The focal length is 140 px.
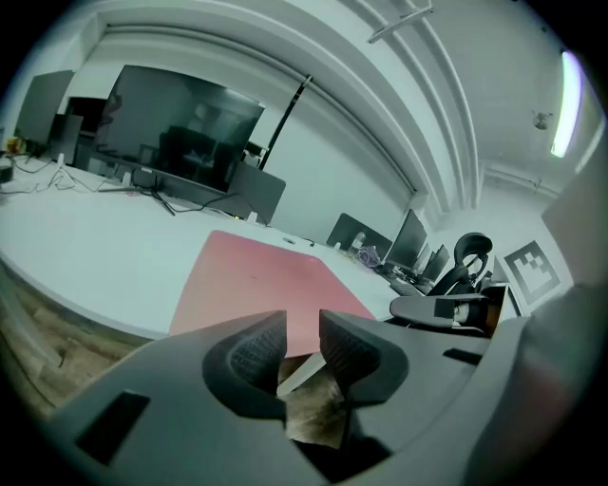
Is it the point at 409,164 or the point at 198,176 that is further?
the point at 409,164

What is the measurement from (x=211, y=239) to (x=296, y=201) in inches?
30.55

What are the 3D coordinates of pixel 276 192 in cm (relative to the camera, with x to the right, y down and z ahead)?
(-13.7, -24.7, 69.3)

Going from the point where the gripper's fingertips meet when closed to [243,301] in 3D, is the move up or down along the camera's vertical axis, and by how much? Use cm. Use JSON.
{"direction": "down", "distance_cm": 5.5}

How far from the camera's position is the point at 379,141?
112.8 cm

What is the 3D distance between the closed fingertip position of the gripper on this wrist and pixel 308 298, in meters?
0.245

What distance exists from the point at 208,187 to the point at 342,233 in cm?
83.8

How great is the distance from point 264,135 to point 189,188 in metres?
0.591

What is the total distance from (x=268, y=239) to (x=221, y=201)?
28.6 centimetres

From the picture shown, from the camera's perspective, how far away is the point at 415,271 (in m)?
1.797

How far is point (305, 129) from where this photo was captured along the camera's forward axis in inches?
34.69

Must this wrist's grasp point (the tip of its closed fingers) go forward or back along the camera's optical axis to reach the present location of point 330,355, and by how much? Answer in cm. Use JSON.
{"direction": "back", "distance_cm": 2.0}

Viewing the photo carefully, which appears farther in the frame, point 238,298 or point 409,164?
point 409,164

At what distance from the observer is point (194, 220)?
0.442 metres

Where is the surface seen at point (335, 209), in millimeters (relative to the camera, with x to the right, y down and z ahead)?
(274, -283, 1235)

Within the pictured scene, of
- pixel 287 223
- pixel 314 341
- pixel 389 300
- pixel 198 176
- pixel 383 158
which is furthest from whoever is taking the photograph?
pixel 383 158

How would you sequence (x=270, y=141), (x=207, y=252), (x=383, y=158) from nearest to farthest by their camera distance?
(x=207, y=252) < (x=270, y=141) < (x=383, y=158)

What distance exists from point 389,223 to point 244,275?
182.5 cm

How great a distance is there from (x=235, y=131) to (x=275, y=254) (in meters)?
0.464

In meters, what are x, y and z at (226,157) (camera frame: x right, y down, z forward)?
(-0.277, -0.301, 0.436)

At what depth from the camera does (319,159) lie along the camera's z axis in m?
1.010

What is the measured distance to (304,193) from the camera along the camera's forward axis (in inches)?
41.79

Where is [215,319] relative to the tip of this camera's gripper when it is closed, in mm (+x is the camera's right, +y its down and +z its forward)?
(-140, 62, 69)

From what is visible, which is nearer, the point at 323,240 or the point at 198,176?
the point at 198,176

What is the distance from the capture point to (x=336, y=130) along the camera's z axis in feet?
3.177

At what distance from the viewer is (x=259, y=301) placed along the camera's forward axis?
259 millimetres

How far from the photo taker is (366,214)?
1418mm
